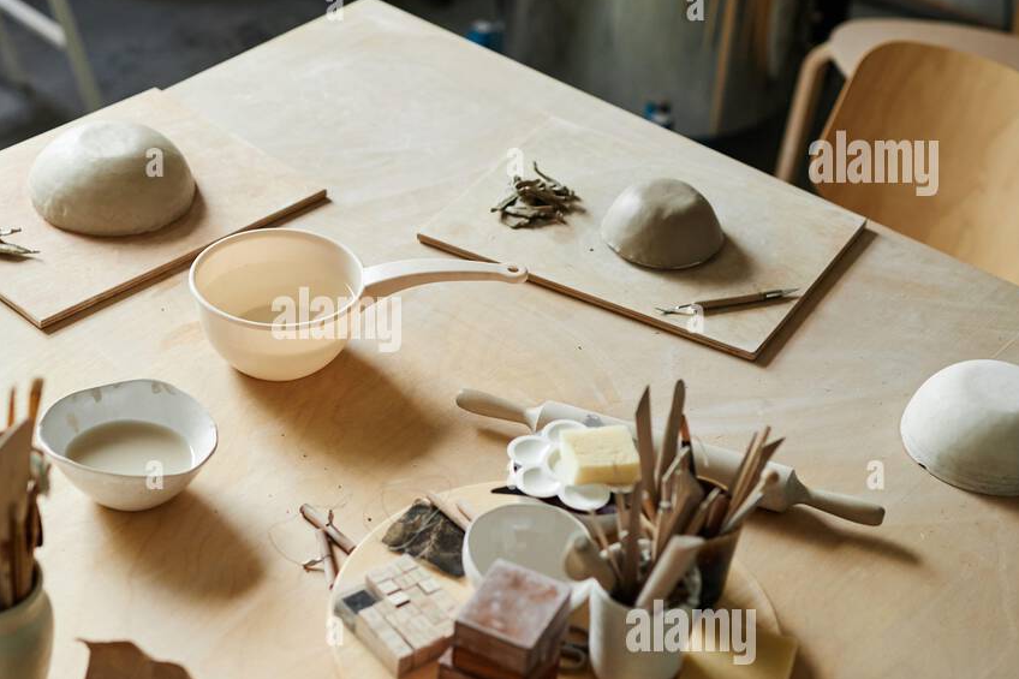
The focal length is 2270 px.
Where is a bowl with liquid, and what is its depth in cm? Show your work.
Location: (303, 297)
Endpoints: (200, 310), (524, 269)
Size in pixels = √((524 - 200)² + (310 - 269)²) = 327 px
True size ≈ 32.7 cm
Depth = focal length · true size / size in pixels = 2270 · 32.7 / 327 = 227.0 cm
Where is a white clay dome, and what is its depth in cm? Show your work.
Location: (111, 180)
Endpoints: (28, 180), (195, 180)
Size in pixels = 195 - 28 = 167 px
True size ≈ 17.4 cm
Depth = focal length · true size / size in pixels = 2270 · 17.4 / 167 = 236.5 cm
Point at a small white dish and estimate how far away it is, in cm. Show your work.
Location: (129, 447)
Endpoints: (39, 439), (216, 445)
Size in pixels = √((216 - 39)² + (445 - 439)²) = 177 px
True size ≈ 16.5 cm
Depth = focal length · true size / size in pixels = 2270 · 16.5 / 177 = 211.6 cm
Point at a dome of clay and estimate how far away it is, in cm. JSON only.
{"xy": [990, 429], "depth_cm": 210.2}
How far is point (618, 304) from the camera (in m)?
2.306
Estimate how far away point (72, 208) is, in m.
2.357
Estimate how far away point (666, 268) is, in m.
2.350
